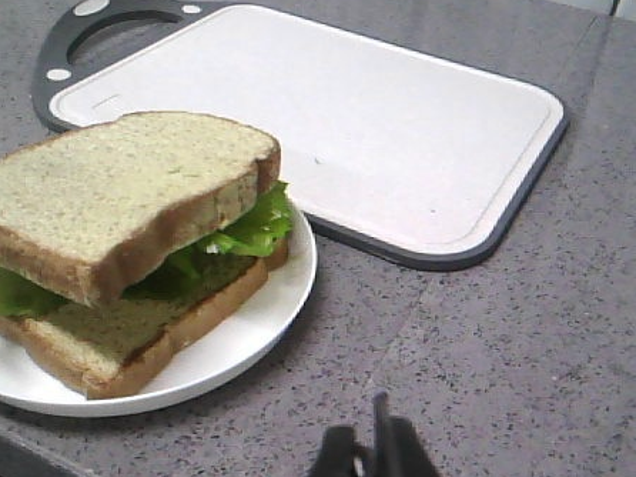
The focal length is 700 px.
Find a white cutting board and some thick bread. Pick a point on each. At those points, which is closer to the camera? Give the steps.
White cutting board: at (414, 152), depth: about 45.6 cm
Thick bread: at (84, 209), depth: about 28.0 cm
Depths: 28.0 < 45.6
Closer to the camera: thick bread
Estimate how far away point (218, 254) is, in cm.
34.0
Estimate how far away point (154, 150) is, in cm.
32.5
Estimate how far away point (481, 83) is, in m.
0.535
